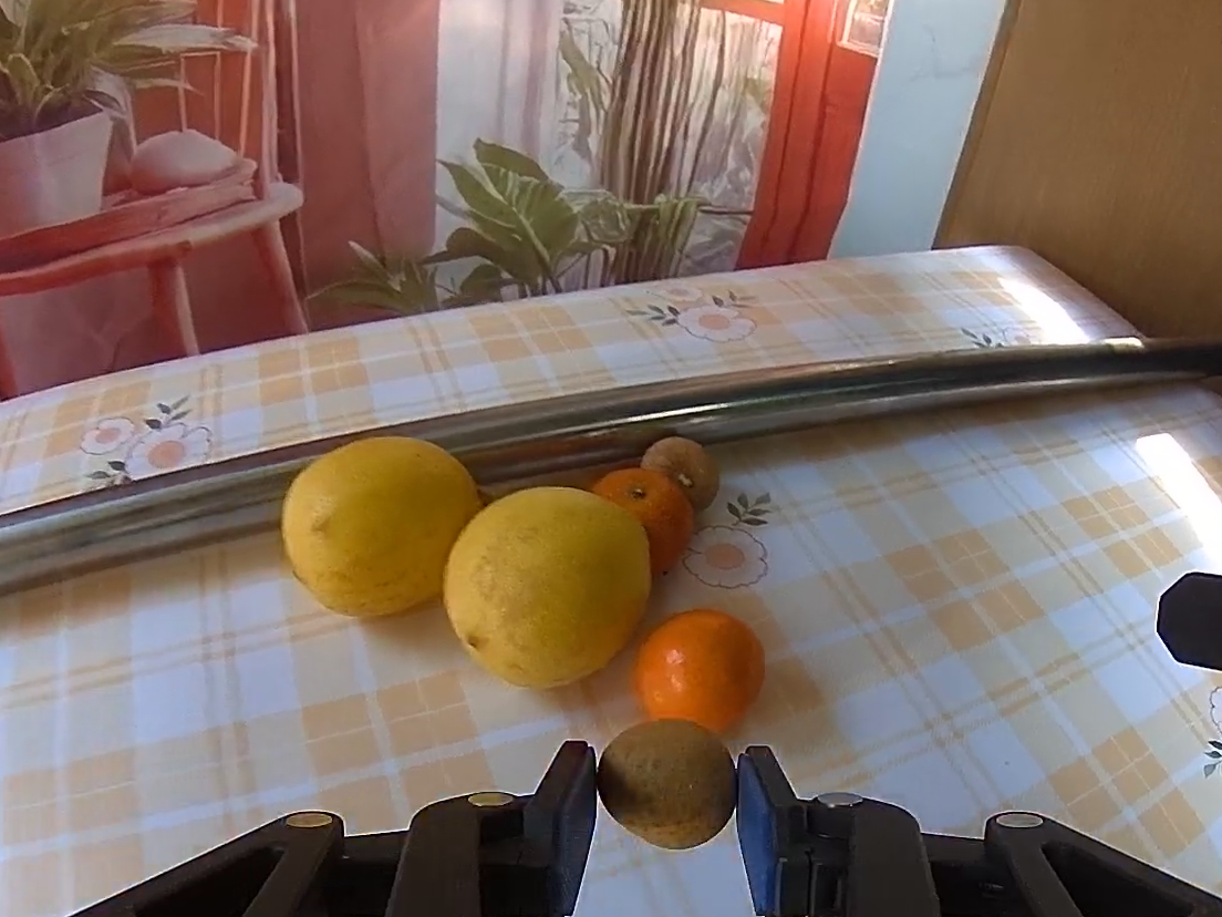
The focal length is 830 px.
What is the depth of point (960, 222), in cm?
61.3
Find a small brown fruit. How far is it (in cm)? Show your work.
Position in the image: (666, 779)
Endpoints: (666, 720), (666, 847)
Span in the image = 847 - 720 = 127 px
Real span ≈ 2.2 cm
Distance = focal length * real span / span in the image = 830 * 2.2 / 127 = 14.4 cm
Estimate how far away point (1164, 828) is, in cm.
23.4
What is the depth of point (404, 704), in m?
0.236
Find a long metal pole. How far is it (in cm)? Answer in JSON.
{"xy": [58, 539], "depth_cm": 23.3}
